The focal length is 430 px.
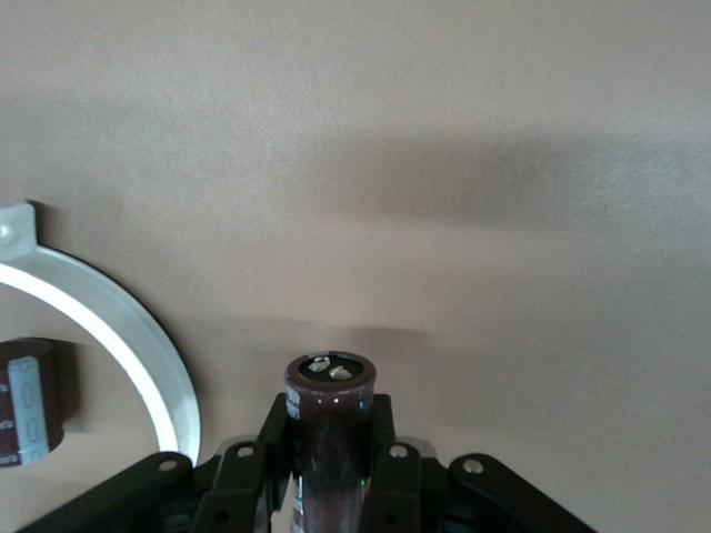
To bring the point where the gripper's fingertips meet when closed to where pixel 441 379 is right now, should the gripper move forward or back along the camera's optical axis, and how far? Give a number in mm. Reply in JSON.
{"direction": "forward", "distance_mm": 22}

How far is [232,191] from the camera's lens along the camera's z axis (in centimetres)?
17.1

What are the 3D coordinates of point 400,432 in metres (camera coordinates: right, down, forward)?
(0.019, 0.073, 0.194)

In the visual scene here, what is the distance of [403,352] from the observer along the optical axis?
0.602 feet

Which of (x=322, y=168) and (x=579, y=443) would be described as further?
(x=579, y=443)

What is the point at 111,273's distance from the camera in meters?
0.18

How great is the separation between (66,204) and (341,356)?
131mm

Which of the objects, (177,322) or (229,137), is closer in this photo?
(229,137)

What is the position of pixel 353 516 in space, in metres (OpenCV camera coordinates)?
(-0.002, 0.081, 0.140)

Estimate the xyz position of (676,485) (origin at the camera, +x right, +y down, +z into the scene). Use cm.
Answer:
(14.3, 9.7, 19.3)

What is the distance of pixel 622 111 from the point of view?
155 mm

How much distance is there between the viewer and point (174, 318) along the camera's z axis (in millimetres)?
186

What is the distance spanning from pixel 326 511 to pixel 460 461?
52 millimetres

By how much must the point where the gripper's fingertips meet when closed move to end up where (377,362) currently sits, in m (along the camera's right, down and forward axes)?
(0.018, -0.023, 0.021)

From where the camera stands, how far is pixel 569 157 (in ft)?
0.53

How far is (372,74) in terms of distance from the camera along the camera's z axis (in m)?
0.16

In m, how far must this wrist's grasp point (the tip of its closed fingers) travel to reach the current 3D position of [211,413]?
0.07

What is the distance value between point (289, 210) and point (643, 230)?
138 mm

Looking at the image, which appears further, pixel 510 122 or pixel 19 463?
pixel 19 463

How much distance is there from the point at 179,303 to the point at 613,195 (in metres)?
0.18

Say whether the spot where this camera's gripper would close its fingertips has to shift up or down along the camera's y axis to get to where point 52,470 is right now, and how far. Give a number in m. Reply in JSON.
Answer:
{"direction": "down", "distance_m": 0.036}

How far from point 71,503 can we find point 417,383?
0.13 m

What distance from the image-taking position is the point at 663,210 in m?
0.16

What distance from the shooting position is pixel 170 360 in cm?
18.3

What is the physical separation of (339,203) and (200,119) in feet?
0.20
